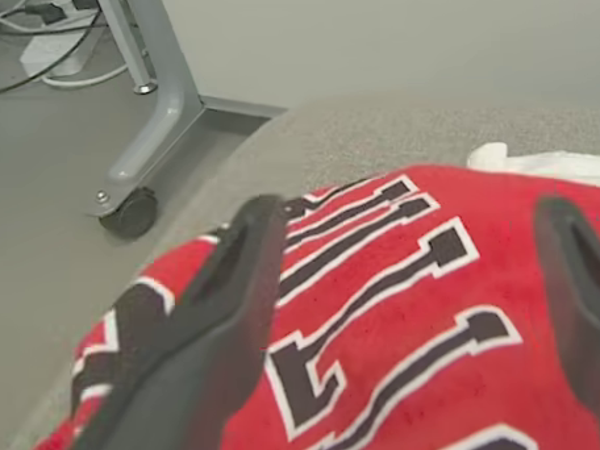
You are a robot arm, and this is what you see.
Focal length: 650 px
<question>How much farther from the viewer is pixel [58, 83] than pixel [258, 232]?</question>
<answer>Roughly 983 mm.</answer>
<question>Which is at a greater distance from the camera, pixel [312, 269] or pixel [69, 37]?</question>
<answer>Pixel [69, 37].</answer>
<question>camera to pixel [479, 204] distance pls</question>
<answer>Roughly 162 mm.</answer>
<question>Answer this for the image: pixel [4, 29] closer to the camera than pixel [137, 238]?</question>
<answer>No.</answer>
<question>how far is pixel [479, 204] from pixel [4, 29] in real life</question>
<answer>Roughly 1239 mm.</answer>
